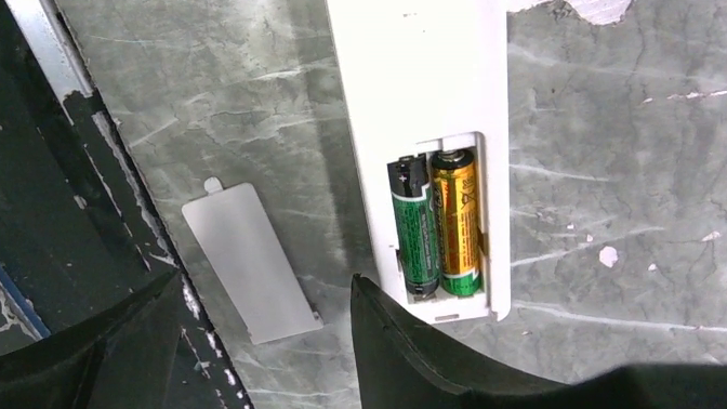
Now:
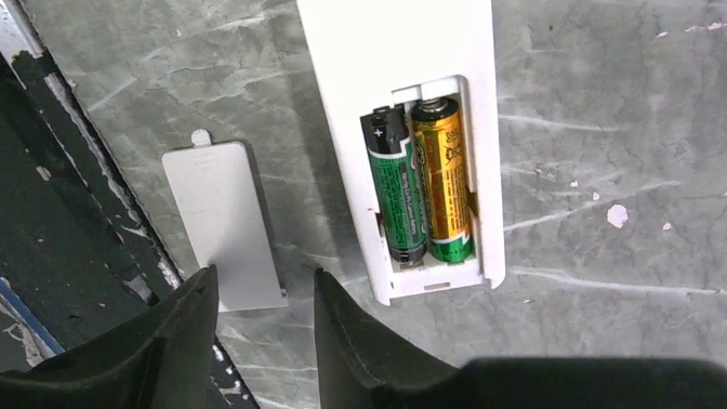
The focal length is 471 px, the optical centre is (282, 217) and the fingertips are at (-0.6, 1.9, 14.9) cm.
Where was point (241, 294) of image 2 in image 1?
[264, 322]
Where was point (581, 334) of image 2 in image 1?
[574, 365]
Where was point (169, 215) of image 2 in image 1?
[195, 245]
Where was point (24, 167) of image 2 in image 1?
[62, 195]
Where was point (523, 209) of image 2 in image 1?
[524, 248]
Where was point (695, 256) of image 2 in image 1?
[677, 295]
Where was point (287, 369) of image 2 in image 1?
[295, 394]
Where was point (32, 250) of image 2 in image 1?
[60, 274]
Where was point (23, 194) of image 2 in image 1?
[58, 220]
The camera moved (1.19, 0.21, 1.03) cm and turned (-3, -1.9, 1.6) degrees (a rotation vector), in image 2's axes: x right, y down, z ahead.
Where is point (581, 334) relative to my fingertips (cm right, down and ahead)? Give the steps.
Match in image 1: (574, 365)
Lens distortion: small
Corrected for the turn = (574, 365) rotated by (3, 1.9, -1.6) degrees = (595, 333)
Shift in x = 595 - 581 = 14 px
Pixels from centre = 595 - 282 = 313 px
Depth = (focal length * move right - pixels from centre * move ahead) / shift = (471 * 1.19 - 313 * 1.03) / 14 = (560.49 - 322.39) / 14 = 238.1 / 14 = 17.0 cm
Right of the camera = (x - centre x) * depth / focal length = (581 - 282) * 17.0 / 471 = 10.8 cm
Down from the camera = (y - centre y) * depth / focal length = (334 - 217) * 17.0 / 471 = 4.2 cm
From the fingertips = (right, down, depth) - fingertips = (10.8, 4.2, 17.0) - (-0.6, 1.9, 14.9) = (11.4, 2.3, 2.1) cm
Would the fingertips close on that exact spot? no
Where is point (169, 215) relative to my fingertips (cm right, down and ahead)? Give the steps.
Match in image 1: (195, 245)
Lens distortion: small
Corrected for the turn = (195, 245) rotated by (3, 1.9, -1.6) degrees = (212, 222)
Shift in x = 212 - 169 = 43 px
Pixels from centre = 212 - 282 = -70 px
Depth = (focal length * move right - pixels from centre * move ahead) / shift = (471 * 1.19 - (-70) * 1.03) / 43 = (560.49 - (-72.1)) / 43 = 632.59 / 43 = 14.7 cm
Right of the camera = (x - centre x) * depth / focal length = (169 - 282) * 14.7 / 471 = -3.5 cm
Down from the camera = (y - centre y) * depth / focal length = (215 - 217) * 14.7 / 471 = -0.1 cm
From the fingertips = (right, down, depth) - fingertips = (-3.5, -0.1, 14.7) - (-0.6, 1.9, 14.9) = (-2.9, -2.0, -0.2) cm
Would the fingertips close on that exact spot? maybe
